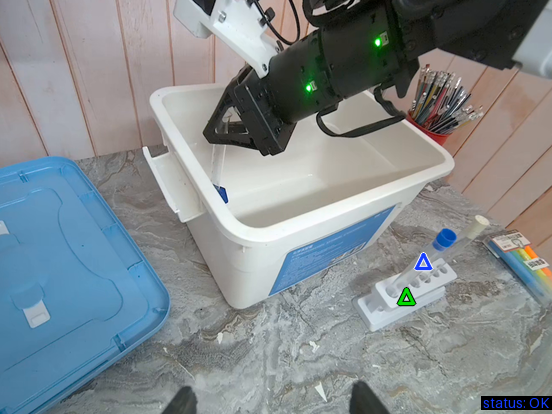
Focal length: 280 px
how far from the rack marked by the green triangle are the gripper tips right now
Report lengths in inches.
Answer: 13.1 in
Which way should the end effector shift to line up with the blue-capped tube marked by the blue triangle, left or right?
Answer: right
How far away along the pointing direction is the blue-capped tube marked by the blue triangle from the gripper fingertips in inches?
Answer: 7.9 in
